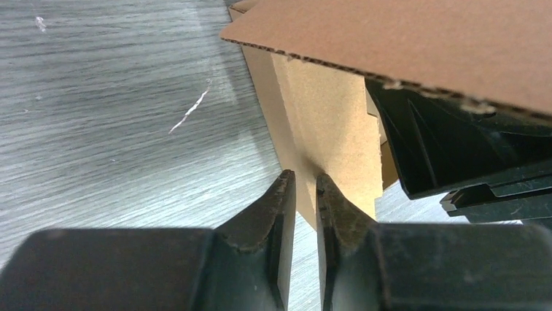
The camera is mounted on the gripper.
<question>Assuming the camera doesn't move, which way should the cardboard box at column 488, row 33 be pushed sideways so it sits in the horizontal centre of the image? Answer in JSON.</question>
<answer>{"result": "left"}</answer>
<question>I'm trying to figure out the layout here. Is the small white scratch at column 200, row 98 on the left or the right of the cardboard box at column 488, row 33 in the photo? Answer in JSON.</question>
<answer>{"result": "left"}</answer>
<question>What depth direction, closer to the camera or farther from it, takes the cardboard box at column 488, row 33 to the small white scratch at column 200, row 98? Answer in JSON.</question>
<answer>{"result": "farther"}</answer>
